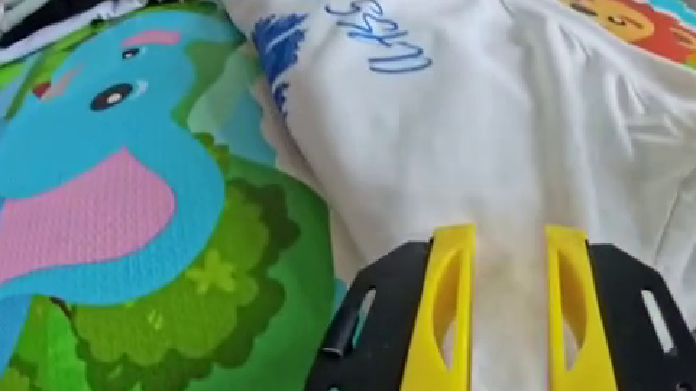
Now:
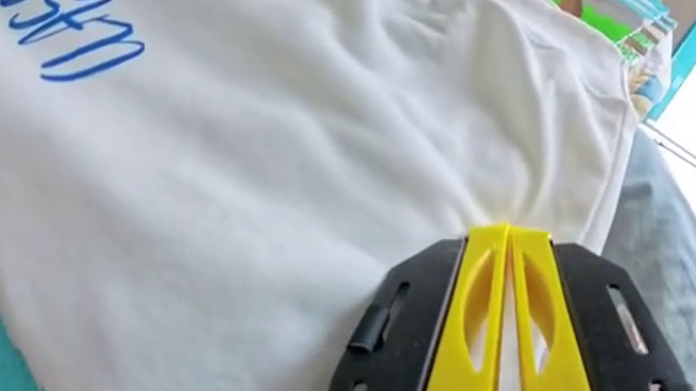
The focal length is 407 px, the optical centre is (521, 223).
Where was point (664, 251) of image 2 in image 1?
out of view
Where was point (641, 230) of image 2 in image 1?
out of view
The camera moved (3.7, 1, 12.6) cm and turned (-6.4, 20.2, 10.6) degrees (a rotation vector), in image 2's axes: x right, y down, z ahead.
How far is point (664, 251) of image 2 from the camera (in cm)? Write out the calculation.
In image 1: out of view, so can't triangulate
Depth by eye: about 46.9 cm
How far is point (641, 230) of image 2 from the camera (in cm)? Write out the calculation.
In image 1: out of view, so can't triangulate
Depth by eye: about 48.2 cm
